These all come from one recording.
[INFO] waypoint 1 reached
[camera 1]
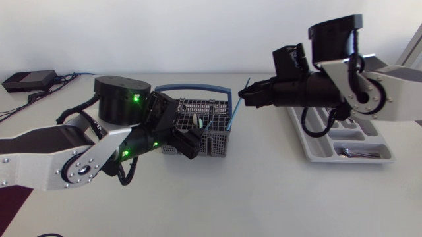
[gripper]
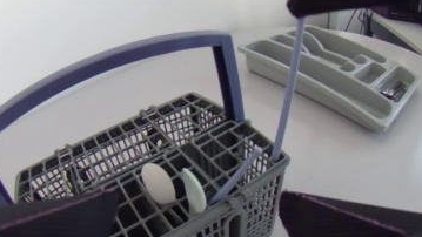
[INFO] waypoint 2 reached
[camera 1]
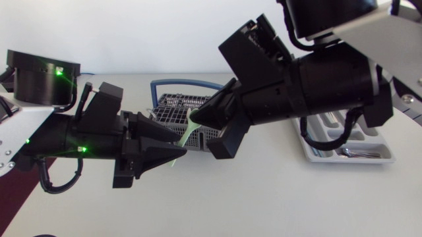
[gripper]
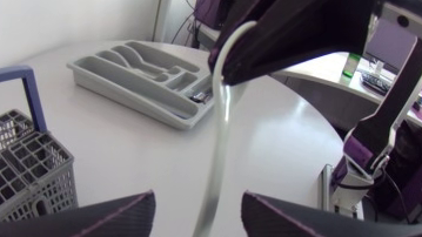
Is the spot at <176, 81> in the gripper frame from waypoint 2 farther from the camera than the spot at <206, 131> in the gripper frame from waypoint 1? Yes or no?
yes
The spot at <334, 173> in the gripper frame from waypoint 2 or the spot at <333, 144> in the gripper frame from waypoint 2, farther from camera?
the spot at <333, 144> in the gripper frame from waypoint 2
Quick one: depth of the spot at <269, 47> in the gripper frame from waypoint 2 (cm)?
roughly 9.8 cm
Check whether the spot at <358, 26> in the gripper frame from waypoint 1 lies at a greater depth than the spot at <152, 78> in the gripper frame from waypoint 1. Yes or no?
yes
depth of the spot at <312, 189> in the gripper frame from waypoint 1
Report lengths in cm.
roughly 31.9 cm
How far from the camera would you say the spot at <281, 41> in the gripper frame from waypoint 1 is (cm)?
roughly 64.0 cm
